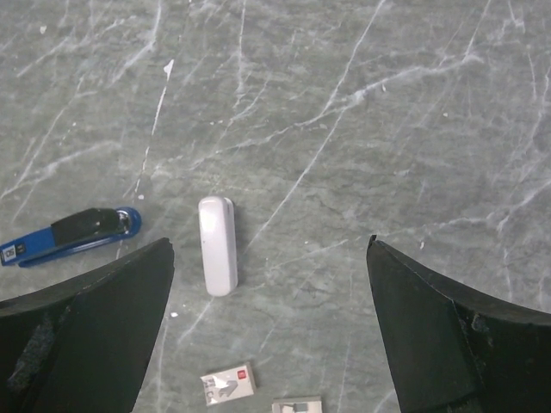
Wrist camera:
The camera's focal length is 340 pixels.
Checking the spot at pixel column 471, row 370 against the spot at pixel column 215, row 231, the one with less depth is the spot at pixel column 471, row 370.
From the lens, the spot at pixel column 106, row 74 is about 41.7 cm away.
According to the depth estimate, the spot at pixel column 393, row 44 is 39.9 cm from the camera.
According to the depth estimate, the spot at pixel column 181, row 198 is 39.7 cm from the camera.
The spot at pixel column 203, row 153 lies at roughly 40.0 cm from the camera.
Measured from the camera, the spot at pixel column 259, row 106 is 40.2 cm away.
